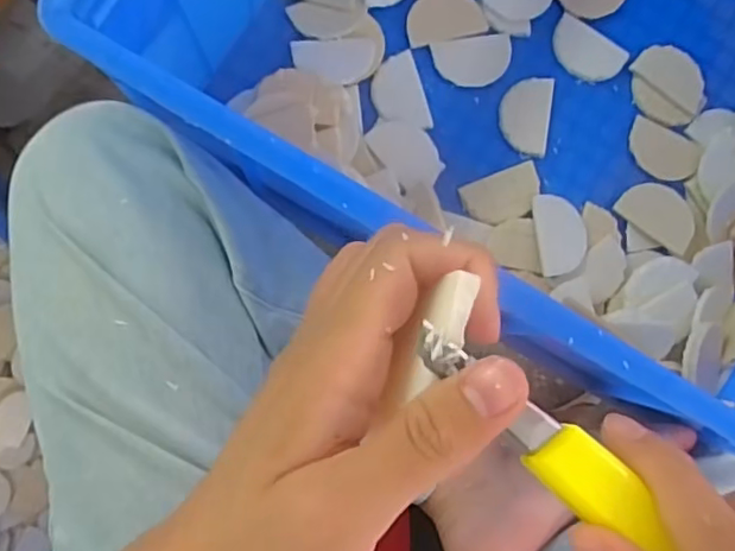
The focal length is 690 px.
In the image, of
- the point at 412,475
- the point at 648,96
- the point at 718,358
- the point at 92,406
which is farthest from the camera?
the point at 648,96

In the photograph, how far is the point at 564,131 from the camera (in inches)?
23.11

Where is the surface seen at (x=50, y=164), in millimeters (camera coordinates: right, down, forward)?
(-189, -66, 423)

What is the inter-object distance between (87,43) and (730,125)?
19.92 inches

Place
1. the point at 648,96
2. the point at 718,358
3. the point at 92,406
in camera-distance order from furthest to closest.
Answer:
the point at 648,96 > the point at 718,358 > the point at 92,406

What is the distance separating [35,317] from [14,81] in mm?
762

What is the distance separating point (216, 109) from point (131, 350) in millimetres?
146

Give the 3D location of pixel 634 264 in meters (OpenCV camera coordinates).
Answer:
(0.224, -0.009, 0.571)

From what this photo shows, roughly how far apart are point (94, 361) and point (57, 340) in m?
0.028

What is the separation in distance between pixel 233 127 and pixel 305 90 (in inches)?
8.14

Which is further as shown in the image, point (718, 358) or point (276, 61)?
point (276, 61)

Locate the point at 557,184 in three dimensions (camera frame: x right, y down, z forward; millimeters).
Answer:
(161, -77, 581)

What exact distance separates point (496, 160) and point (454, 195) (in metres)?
0.047

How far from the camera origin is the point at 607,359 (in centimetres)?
36.0

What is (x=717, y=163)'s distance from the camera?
575 millimetres

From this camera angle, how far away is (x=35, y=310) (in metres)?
0.418

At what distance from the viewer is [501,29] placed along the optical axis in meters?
0.590

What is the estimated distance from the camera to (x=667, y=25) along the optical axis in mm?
604

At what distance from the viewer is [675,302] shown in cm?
55.0

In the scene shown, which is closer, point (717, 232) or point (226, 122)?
point (226, 122)

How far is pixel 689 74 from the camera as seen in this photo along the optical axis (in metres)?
0.587

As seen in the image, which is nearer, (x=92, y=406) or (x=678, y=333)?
(x=92, y=406)

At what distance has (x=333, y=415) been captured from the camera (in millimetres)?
167
